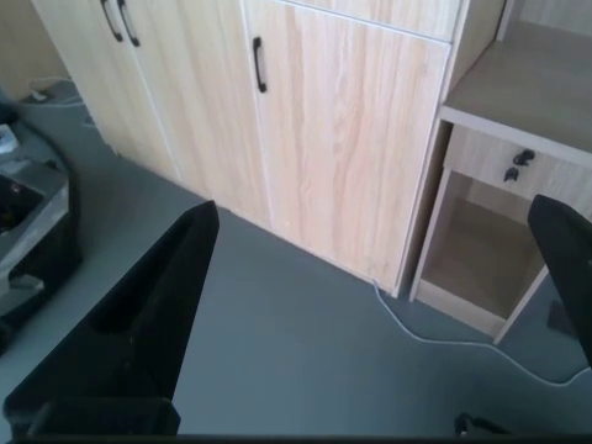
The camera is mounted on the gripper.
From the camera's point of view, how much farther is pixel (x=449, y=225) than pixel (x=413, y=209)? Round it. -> 22 centimetres.
